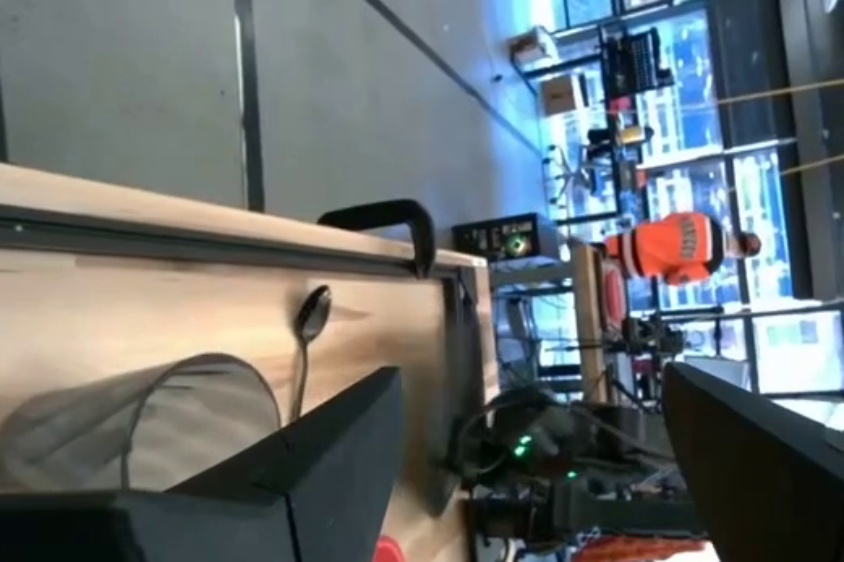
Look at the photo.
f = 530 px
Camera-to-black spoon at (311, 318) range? 48.2 centimeters
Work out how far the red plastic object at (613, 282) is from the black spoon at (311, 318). 199.2 centimeters
